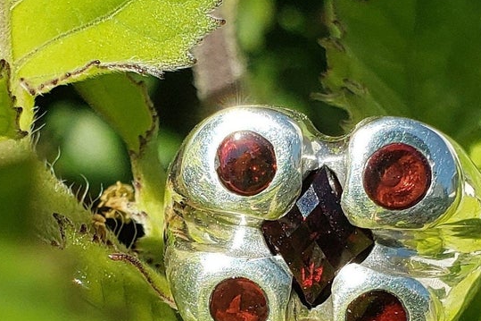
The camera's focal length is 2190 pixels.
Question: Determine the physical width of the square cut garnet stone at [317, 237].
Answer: 0.008 metres

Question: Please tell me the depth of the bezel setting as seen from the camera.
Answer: 0.158 metres

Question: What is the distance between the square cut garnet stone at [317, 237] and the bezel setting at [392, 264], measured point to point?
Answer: 0.008 metres

